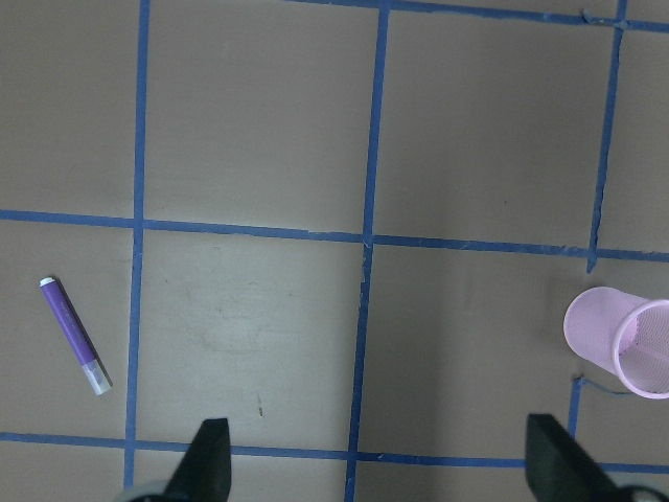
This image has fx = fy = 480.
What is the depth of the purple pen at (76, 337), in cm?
49.9
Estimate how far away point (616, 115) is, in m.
0.51
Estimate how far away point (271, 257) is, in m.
0.51
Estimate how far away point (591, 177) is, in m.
0.51
